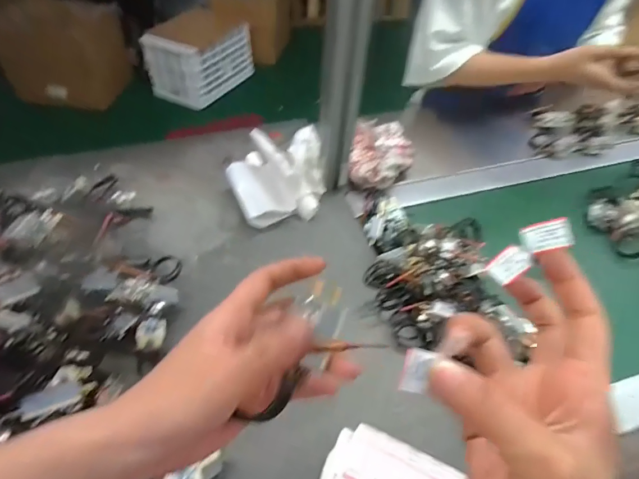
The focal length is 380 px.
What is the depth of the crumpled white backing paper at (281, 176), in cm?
58.9
